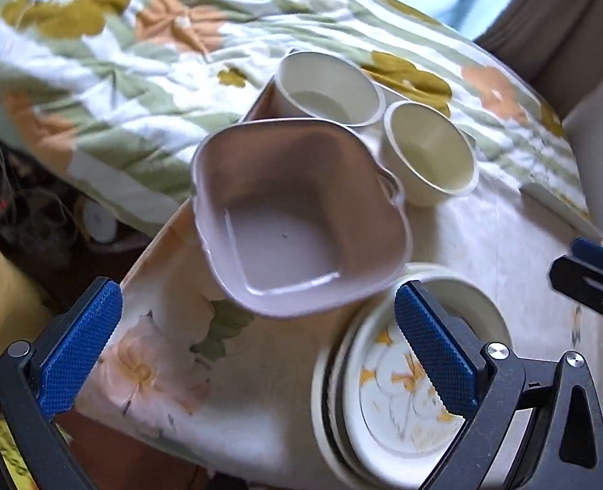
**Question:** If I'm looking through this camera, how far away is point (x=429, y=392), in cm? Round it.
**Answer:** 25 cm.

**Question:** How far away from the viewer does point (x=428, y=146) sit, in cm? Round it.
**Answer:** 35 cm.

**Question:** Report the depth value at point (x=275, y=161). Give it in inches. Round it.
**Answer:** 11 in.

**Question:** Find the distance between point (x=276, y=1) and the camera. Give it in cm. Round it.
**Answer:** 73 cm.

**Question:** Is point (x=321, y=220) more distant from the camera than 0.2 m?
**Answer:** Yes.

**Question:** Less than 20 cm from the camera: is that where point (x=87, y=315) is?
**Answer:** Yes.

